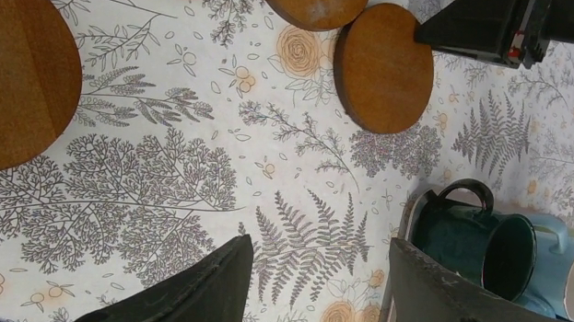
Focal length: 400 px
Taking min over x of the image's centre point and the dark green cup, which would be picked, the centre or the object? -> The centre
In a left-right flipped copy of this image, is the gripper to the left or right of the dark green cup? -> Right
